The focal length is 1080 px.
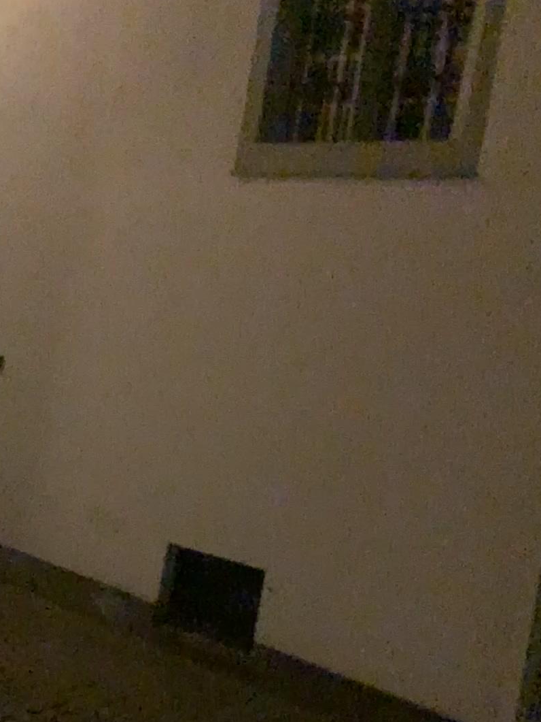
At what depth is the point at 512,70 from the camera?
4582mm

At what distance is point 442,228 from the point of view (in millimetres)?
4683

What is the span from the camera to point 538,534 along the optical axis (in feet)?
14.3

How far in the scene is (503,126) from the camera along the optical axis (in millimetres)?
4580

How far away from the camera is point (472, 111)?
4.64 metres

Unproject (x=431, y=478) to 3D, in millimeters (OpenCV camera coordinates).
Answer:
(671, 492, 4566)

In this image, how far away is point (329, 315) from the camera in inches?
194

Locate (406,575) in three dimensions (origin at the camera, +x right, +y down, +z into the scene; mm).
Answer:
(571, 904, 4572)

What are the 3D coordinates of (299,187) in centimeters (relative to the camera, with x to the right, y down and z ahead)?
(13, -79, 504)

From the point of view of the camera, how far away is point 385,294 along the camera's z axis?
4789mm

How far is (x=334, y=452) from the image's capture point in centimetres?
484

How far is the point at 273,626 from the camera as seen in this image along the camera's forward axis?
4936 mm
